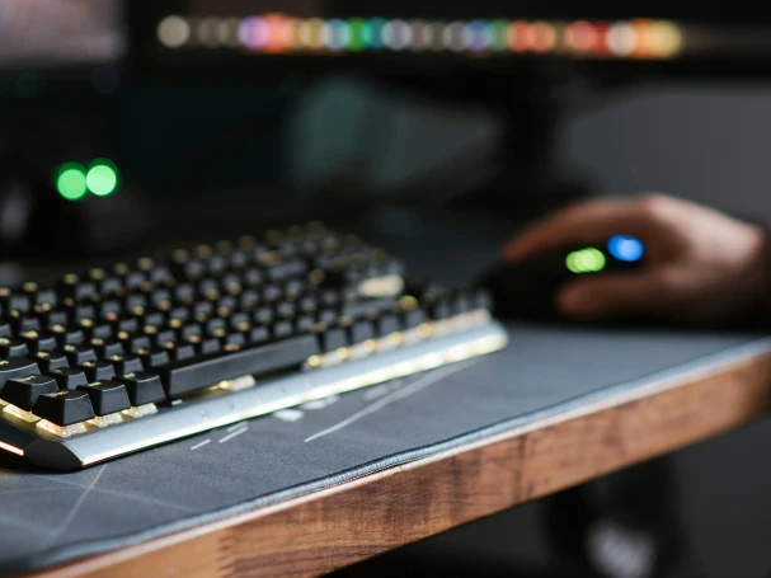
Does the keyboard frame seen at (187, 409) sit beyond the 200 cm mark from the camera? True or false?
False.
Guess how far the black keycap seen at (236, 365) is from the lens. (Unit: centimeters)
Roughly 87.7 cm.
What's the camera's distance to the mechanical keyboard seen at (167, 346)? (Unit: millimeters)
Roughly 872 mm.
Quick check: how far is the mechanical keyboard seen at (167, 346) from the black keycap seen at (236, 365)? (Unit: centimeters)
Roughly 3.4 cm.
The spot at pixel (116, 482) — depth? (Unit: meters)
Roughly 0.786 m.
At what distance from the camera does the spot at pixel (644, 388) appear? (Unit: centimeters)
Roughly 93.4 cm.
